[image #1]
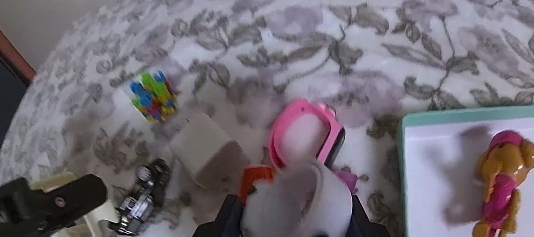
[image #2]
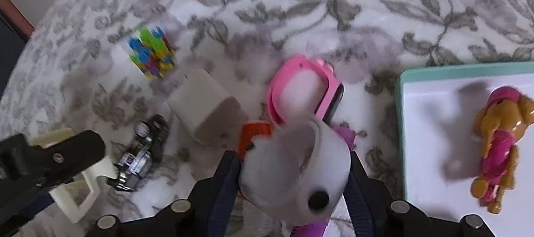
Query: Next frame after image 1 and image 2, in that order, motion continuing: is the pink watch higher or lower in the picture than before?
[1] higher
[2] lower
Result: [1] higher
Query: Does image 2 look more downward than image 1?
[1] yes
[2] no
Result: [1] yes
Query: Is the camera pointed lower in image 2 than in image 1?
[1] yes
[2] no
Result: [1] yes
